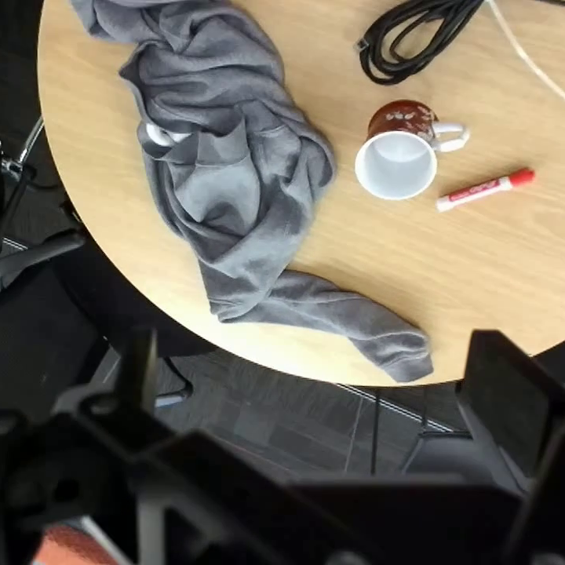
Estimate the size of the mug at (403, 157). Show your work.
Actual size ≈ 12.2 cm
Endpoints: (381, 198), (430, 109)
Size in pixels = sqrt((430 - 381)^2 + (198 - 109)^2) = 102 px
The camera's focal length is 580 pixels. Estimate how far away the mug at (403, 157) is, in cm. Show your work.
Depth = focal length * actual size / size in pixels = 580 * 12.2 / 102 = 69.4 cm
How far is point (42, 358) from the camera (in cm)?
144.9
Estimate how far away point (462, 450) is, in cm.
154.1
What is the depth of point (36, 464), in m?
0.11
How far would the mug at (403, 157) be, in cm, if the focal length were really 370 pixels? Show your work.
Depth = focal length * actual size / size in pixels = 370 * 12.2 / 102 = 44.3 cm
